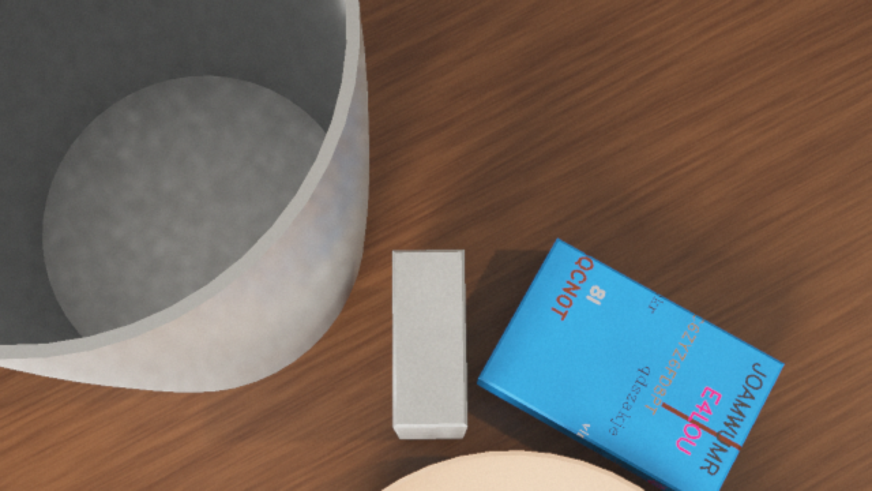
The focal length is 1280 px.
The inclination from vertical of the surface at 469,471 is 27 deg.
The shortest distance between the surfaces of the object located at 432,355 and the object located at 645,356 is 0.004 metres.
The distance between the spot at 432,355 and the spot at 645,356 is 0.075 metres.
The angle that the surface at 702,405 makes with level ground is 0 deg.
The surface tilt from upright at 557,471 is 26 deg.
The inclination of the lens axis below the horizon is 79 deg.
